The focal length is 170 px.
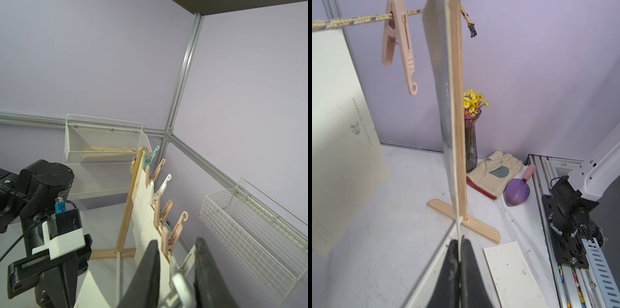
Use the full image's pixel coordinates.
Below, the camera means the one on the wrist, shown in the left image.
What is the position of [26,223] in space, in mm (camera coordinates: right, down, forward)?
(-206, 106, 315)

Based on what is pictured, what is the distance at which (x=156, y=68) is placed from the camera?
0.79m

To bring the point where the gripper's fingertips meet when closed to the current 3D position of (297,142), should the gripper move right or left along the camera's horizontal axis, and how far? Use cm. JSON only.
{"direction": "right", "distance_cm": 39.0}

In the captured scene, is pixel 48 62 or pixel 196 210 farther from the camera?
pixel 196 210

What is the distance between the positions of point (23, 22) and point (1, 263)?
701 millimetres

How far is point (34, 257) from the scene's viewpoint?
0.26m

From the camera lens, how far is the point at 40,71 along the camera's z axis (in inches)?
24.68

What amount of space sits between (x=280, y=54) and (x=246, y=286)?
721 mm

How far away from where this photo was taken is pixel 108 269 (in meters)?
0.67

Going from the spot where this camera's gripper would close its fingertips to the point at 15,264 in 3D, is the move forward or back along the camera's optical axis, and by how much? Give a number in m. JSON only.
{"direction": "forward", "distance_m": 0.156}

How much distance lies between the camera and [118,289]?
1.994ft

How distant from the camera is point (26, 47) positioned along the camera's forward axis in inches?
23.09

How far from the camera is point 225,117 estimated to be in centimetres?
64.5

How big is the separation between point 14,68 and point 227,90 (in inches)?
28.42

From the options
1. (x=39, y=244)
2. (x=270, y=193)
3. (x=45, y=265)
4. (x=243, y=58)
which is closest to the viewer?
(x=45, y=265)

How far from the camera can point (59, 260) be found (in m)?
0.27

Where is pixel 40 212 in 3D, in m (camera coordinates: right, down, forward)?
(-0.186, 0.091, 0.318)

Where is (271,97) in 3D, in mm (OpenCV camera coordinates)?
(370, -166, 497)

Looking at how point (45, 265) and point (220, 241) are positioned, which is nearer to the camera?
point (45, 265)

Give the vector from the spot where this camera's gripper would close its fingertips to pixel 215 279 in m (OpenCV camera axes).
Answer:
(0.011, -0.004, -0.030)

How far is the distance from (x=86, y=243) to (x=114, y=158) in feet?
1.45

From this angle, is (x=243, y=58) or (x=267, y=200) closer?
(x=267, y=200)

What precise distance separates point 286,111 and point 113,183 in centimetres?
76.3

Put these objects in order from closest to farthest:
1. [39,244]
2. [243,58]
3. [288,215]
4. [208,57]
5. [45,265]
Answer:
[45,265]
[39,244]
[288,215]
[243,58]
[208,57]

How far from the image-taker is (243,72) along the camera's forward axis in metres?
0.58

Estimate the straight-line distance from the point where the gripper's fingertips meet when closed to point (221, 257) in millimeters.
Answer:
710

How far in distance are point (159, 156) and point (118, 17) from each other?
2.060 ft
